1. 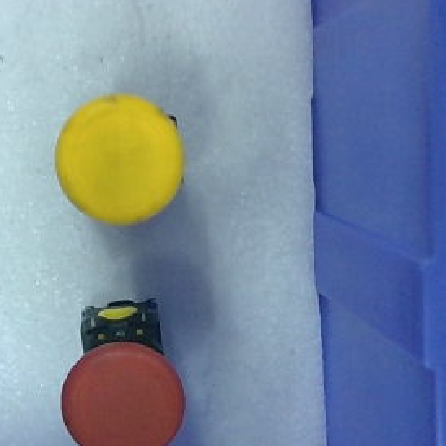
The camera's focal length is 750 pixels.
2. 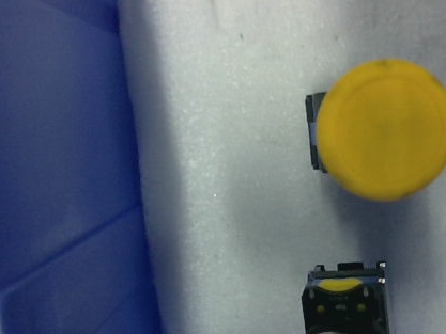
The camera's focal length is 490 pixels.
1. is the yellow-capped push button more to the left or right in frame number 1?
Left
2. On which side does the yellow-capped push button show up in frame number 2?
Right
